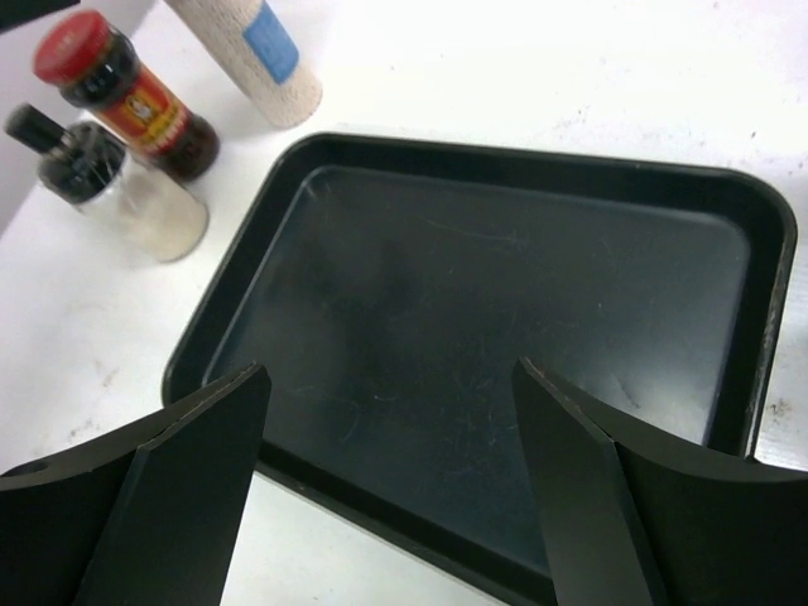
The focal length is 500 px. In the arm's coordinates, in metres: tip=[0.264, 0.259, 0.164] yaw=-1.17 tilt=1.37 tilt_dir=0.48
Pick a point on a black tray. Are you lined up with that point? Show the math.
Black tray: pixel (758, 227)
Going straight down, the gripper lands at: (495, 456)
Error right in the picture ≈ 0.150 m
Error up in the picture ≈ 0.101 m
Picture right, in the arm's axes = (cos(yaw), sin(yaw)) = (cos(-1.17), sin(-1.17)) = (0.390, -0.921)
Picture up, in the arm's axes = (-sin(yaw), cos(yaw)) = (0.921, 0.390)
Move = error right × picture right + error up × picture up = 0.150 × (0.390, -0.921) + 0.101 × (0.921, 0.390) = (0.152, -0.099) m
Goal = tip + move = (0.264, 0.259) + (0.152, -0.099) = (0.416, 0.160) m
Distance to move = √(0.152² + (-0.099)²) = 0.181 m
Lined up (within 0.02 m)? 0.181 ≥ 0.02, so no
